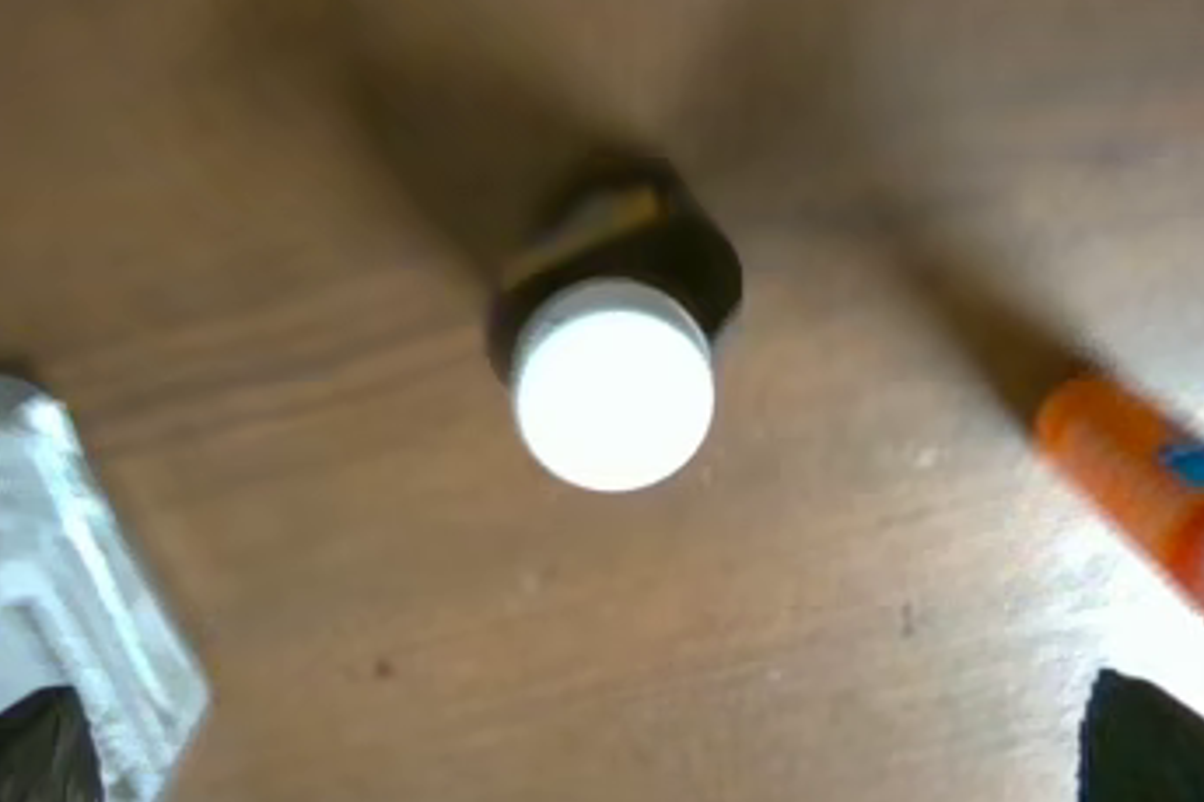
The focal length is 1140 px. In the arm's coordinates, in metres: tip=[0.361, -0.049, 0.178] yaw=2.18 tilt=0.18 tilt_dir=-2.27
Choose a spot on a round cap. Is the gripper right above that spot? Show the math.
Round cap: at (614, 355)
Going straight down, the gripper lands at: (574, 435)
Gap right in the picture ≈ 0.006 m
Gap up in the picture ≈ 0.013 m
Picture right, in the arm's axes = (cos(yaw), sin(yaw)) = (cos(2.18), sin(2.18)) = (-0.572, 0.820)
Picture up, in the arm's axes = (-sin(yaw), cos(yaw)) = (-0.820, -0.572)
Move = gap right × picture right + gap up × picture up = 0.006 × (-0.572, 0.820) + 0.013 × (-0.820, -0.572) = (-0.014, -0.003) m
New position = tip + move = (0.361, -0.049) + (-0.014, -0.003) = (0.347, -0.052) m
Length of the move = √((-0.014)² + (-0.003)²) = 0.014 m
Lined up (within 0.02 m)? 0.014 < 0.02, so yes
